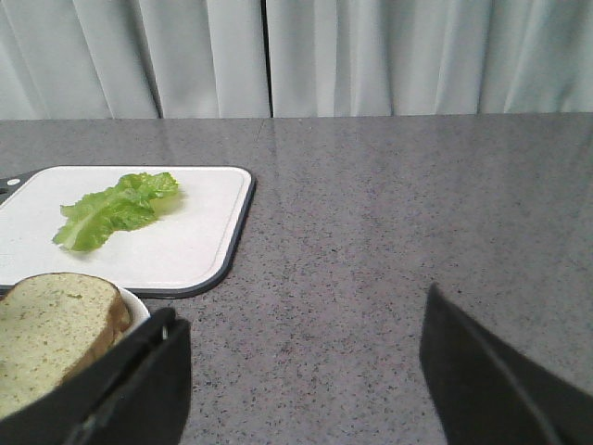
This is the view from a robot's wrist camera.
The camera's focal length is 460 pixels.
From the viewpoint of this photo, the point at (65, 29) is 72 centimeters away.
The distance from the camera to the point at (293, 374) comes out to 35 centimeters.
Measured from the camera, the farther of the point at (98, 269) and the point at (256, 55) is the point at (256, 55).
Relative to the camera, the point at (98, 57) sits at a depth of 74 centimeters.
